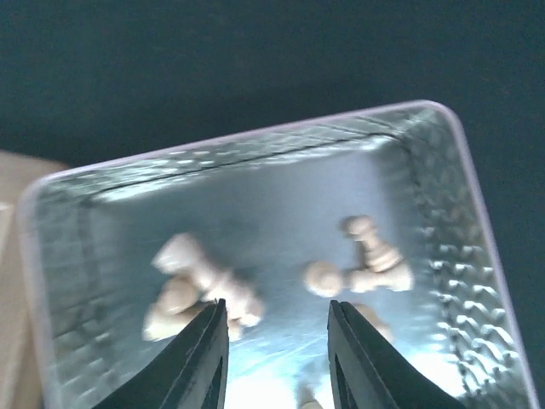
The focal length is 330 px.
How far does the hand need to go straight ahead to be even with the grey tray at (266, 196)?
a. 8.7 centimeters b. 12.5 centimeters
a
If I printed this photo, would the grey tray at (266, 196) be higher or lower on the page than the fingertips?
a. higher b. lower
a
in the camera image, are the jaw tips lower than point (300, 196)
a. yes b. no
a
